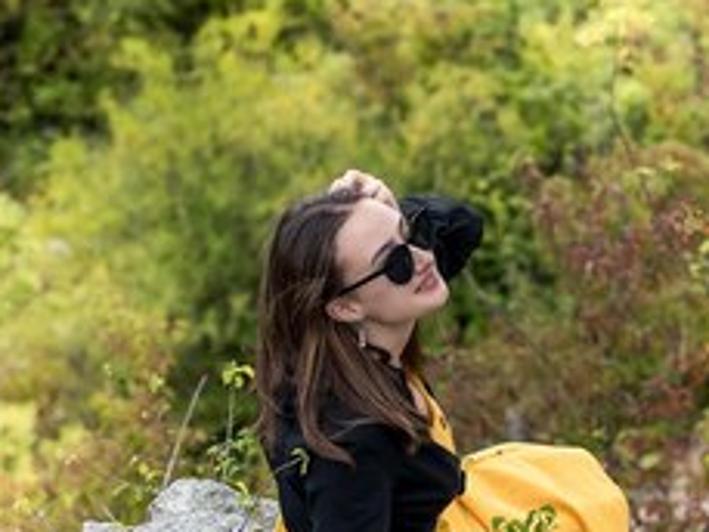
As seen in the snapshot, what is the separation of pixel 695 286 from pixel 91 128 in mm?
7924

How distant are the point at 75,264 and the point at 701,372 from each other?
3746 mm

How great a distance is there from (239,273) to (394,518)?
224 inches

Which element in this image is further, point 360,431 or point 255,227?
point 255,227

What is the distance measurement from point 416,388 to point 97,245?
18.9 feet

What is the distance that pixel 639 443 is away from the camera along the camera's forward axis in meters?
6.56

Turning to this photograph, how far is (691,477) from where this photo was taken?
6373 mm

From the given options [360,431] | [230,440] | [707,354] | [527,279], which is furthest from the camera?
[527,279]

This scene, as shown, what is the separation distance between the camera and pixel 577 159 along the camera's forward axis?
942 cm

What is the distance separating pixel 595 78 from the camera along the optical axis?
938 cm

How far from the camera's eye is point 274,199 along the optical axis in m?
9.12

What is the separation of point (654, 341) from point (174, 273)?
123 inches

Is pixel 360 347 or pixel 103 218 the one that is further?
pixel 103 218

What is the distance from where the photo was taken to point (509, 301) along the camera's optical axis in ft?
27.5

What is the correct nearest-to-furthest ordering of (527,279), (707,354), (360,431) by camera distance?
(360,431) → (707,354) → (527,279)

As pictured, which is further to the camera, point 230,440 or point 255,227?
point 255,227

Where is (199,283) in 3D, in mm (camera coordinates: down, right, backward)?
(88, -792, -9135)

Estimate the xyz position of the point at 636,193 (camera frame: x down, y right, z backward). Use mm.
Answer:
(-277, 1086, -6989)

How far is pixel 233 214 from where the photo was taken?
9198mm

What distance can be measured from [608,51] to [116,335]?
276 cm

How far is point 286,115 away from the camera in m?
9.19

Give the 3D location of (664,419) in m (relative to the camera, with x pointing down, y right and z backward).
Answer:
(0.57, 1.15, -6.69)

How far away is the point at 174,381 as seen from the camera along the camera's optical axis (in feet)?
29.7
